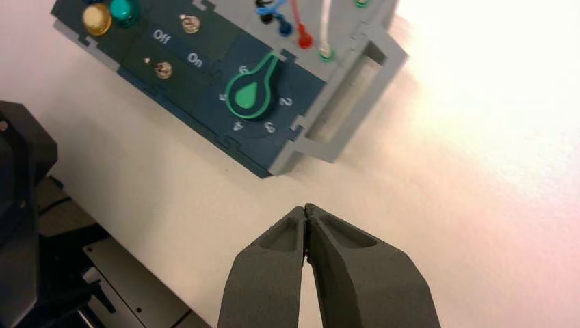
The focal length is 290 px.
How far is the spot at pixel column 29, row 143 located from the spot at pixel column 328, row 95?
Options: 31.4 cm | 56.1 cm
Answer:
31.4 cm
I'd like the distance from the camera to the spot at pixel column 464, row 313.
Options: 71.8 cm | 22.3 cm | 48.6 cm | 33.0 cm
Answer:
33.0 cm
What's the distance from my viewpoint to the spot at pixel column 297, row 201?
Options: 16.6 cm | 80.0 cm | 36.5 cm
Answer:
36.5 cm
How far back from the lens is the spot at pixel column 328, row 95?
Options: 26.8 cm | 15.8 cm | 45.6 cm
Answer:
26.8 cm
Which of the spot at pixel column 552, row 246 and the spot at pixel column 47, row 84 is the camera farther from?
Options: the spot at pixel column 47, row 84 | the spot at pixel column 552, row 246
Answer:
the spot at pixel column 47, row 84
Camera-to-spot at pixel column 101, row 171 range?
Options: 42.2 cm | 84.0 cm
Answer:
42.2 cm
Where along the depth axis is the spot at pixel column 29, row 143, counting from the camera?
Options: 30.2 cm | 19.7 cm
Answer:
30.2 cm
